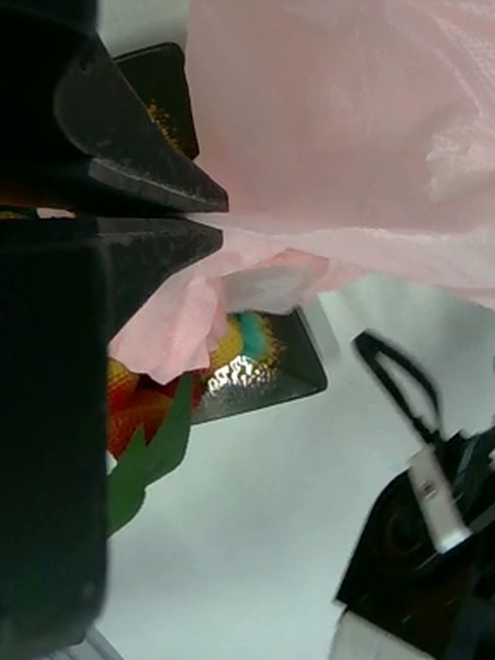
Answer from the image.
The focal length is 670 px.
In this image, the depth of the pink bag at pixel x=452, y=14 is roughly 20.6cm.
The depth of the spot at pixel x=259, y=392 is 37.3cm.
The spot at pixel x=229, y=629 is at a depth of 62.3cm.
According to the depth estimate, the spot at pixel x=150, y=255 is 9.8cm from the camera.
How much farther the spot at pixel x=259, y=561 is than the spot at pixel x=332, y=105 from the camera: 33.6cm.
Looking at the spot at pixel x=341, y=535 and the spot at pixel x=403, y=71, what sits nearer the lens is the spot at pixel x=403, y=71.
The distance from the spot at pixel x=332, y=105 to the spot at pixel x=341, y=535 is 38.5cm.
